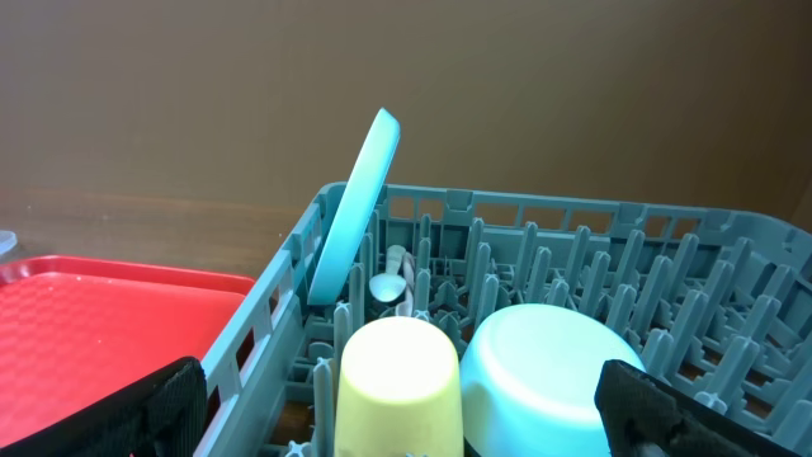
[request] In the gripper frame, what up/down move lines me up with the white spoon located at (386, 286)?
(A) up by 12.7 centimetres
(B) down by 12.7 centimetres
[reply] B
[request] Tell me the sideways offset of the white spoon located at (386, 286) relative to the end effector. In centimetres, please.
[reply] left by 1.5 centimetres
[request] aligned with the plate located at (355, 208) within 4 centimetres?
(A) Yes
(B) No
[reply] B
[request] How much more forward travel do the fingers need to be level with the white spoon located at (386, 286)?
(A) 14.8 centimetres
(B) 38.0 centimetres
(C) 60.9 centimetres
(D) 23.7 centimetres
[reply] D
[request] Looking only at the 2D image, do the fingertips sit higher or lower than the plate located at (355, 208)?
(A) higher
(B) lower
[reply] B
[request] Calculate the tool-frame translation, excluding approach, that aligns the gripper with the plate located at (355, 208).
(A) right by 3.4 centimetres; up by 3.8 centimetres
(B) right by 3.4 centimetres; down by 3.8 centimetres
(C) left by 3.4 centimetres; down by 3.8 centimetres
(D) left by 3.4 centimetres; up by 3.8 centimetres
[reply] C
